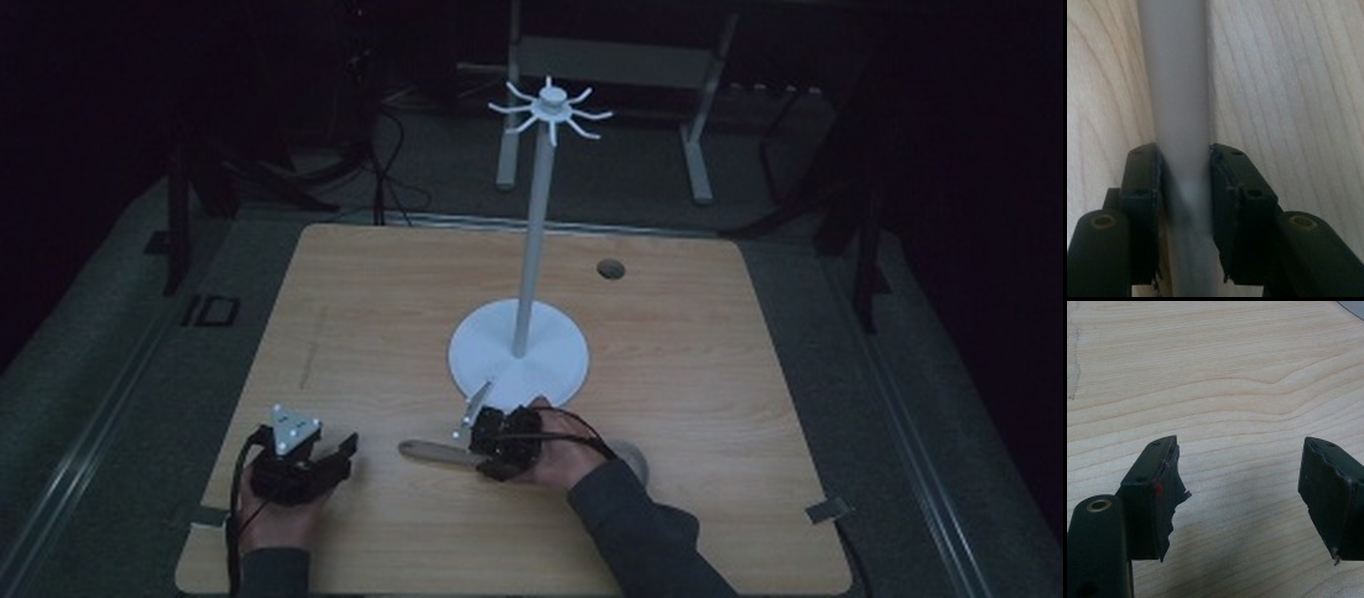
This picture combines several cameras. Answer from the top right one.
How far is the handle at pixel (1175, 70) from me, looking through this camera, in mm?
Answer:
Its depth is about 86 millimetres.
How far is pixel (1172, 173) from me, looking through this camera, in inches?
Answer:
Looks like 3.4 inches.
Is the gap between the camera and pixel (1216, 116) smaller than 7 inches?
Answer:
yes
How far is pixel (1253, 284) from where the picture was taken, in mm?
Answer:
The camera is 82 millimetres from pixel (1253, 284).
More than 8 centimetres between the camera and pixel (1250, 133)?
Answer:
yes
